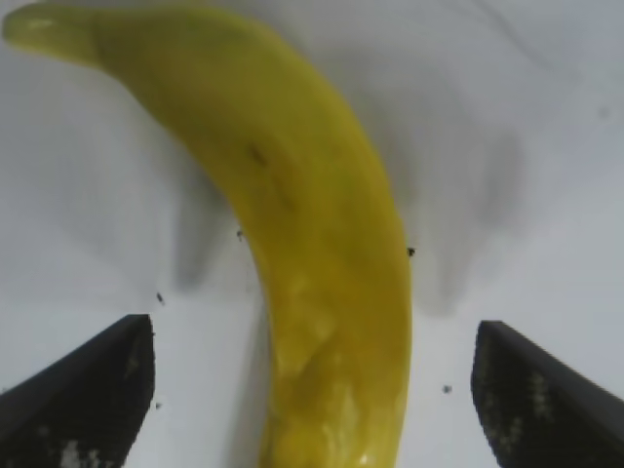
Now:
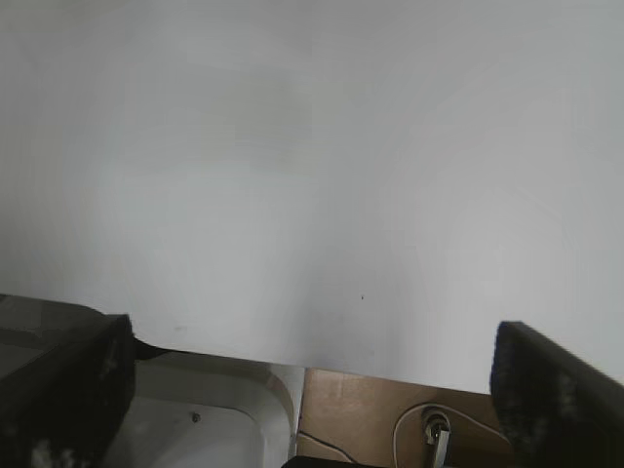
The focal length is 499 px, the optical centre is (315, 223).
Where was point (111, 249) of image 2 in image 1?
out of view
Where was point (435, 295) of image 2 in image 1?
out of view
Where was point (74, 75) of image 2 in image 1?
out of view
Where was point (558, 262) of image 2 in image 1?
out of view
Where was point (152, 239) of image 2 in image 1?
out of view
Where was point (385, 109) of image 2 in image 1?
out of view
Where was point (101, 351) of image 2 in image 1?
on the gripper
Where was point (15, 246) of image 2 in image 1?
out of view
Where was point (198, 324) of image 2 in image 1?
out of view
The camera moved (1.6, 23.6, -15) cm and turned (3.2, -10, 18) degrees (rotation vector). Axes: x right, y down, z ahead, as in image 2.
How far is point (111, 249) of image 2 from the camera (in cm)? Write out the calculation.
Same point in image 1: out of view, so can't triangulate
Depth by eye ≈ 32.9 cm
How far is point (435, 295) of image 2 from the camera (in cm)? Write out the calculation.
Same point in image 1: out of view, so can't triangulate
Depth by eye ≈ 32.2 cm
